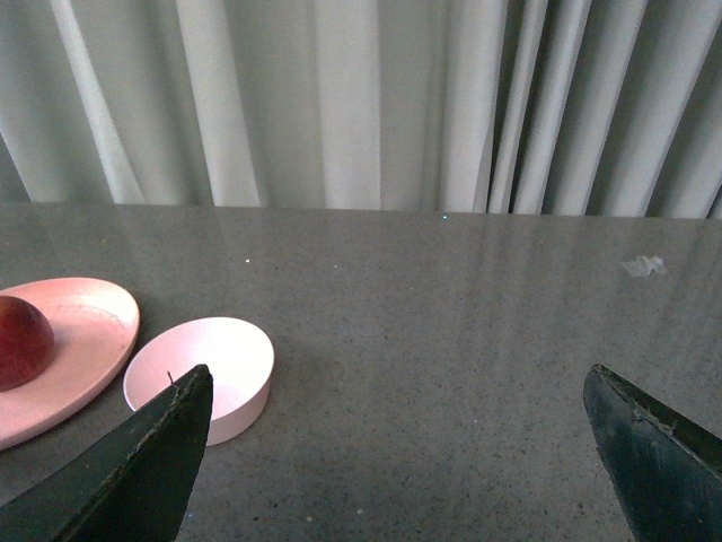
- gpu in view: no
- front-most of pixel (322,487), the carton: not in this picture
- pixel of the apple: (21,340)
